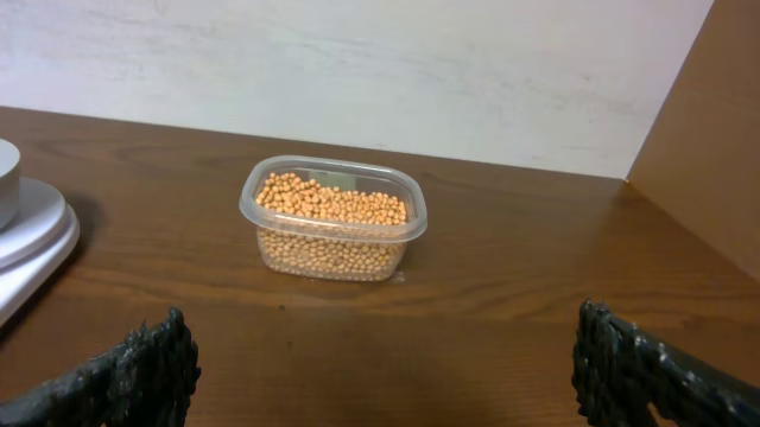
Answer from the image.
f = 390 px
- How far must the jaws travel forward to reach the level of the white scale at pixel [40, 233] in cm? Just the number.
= 18.3
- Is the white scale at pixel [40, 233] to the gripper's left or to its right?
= left
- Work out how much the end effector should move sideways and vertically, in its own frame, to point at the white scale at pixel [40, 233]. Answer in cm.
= left: 25.6, then down: 6.4
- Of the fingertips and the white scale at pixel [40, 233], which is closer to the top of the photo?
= the white scale at pixel [40, 233]
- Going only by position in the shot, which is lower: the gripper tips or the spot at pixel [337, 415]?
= the spot at pixel [337, 415]
